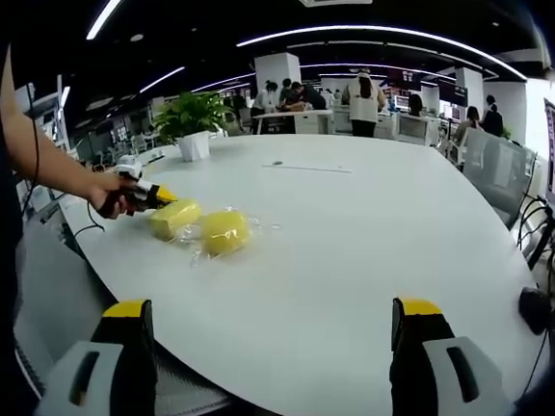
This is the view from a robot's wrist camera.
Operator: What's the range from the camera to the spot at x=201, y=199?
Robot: 49.2 cm from the camera.
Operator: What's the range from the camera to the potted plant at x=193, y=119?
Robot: 76.3 cm from the camera.
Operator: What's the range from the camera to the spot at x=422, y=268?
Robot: 22.8 cm from the camera.
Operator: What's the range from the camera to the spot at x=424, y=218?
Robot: 32.8 cm from the camera.
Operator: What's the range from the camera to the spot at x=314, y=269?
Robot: 26.3 cm from the camera.
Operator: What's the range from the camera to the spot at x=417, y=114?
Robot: 174.1 cm from the camera.
